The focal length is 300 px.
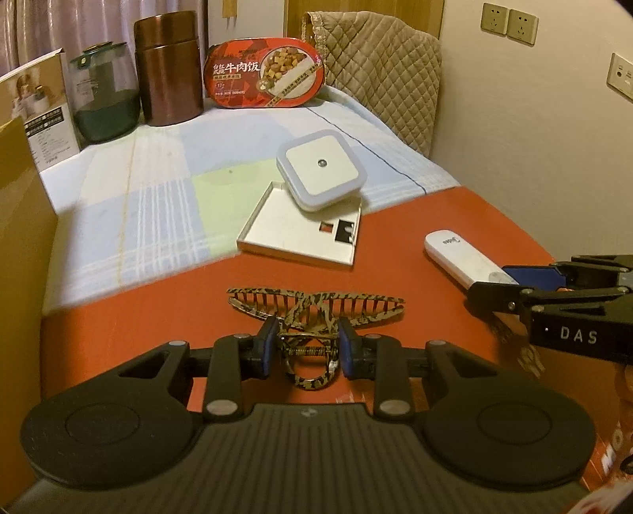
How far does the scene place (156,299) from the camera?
184mm

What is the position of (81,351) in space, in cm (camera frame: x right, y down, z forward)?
(-15.3, 6.7, 14.6)

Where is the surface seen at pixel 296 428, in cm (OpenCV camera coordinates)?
(-0.3, 3.7, 5.4)

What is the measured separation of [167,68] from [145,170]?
197 millimetres

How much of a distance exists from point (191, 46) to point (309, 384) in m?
0.490

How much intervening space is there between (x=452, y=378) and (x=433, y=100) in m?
0.839

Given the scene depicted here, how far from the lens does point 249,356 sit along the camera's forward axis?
10.3 cm

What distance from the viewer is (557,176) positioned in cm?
52.9

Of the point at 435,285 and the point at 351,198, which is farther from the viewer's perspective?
the point at 351,198

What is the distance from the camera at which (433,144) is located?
2.797 ft

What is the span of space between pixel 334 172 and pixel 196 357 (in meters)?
0.187

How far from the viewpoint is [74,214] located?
0.246 meters

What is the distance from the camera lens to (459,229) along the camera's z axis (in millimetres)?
255

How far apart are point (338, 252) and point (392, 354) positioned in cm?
13.9

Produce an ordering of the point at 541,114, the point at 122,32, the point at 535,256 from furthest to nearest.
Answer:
the point at 122,32 → the point at 541,114 → the point at 535,256

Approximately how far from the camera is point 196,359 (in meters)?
0.093

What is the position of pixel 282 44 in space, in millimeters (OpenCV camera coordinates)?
(-46, -351, 410)

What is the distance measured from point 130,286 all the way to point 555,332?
0.262 m

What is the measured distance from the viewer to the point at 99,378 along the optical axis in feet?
0.197

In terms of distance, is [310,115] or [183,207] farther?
[310,115]

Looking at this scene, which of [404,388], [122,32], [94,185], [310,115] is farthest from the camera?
[122,32]

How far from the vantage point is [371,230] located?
24.8 centimetres

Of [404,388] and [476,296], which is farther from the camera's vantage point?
[476,296]
